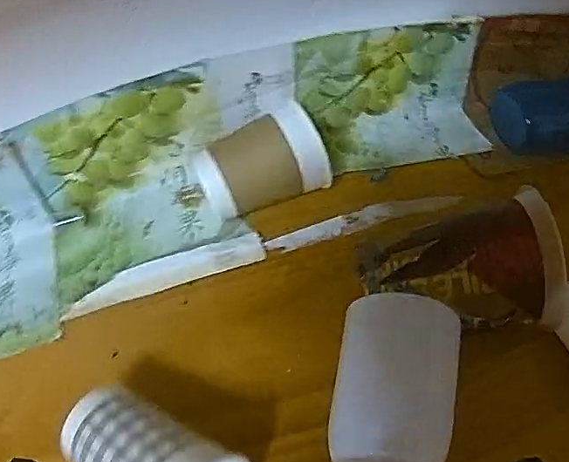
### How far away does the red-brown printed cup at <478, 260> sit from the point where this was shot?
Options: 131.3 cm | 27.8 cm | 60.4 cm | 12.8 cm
27.8 cm

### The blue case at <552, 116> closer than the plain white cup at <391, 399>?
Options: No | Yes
No

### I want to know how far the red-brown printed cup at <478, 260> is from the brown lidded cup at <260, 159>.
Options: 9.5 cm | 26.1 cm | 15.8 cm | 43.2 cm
15.8 cm

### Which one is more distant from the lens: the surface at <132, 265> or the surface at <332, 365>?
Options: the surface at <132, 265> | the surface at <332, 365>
the surface at <132, 265>

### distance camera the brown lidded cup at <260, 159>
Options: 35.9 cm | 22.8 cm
35.9 cm

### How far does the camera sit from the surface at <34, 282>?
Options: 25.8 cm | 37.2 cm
37.2 cm

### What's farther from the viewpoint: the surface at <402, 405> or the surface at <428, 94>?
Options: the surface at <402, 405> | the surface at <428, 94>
the surface at <428, 94>

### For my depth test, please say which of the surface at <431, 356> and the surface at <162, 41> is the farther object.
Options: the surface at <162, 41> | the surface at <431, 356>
the surface at <162, 41>

